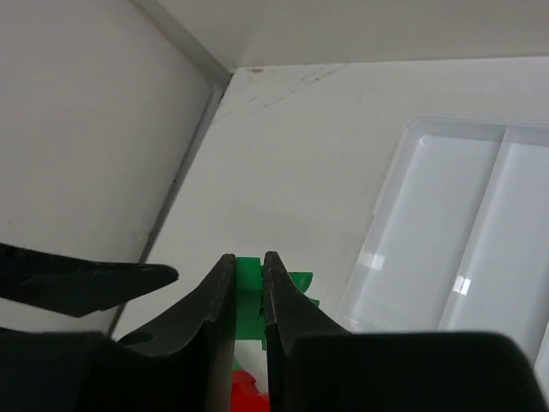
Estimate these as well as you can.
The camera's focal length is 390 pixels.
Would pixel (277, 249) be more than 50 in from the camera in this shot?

No

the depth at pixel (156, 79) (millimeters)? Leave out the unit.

756

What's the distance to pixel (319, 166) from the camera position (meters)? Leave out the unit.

0.569

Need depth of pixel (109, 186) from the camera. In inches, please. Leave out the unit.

28.2

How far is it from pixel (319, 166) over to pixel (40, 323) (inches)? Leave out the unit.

21.3

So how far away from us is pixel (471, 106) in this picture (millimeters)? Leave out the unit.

479

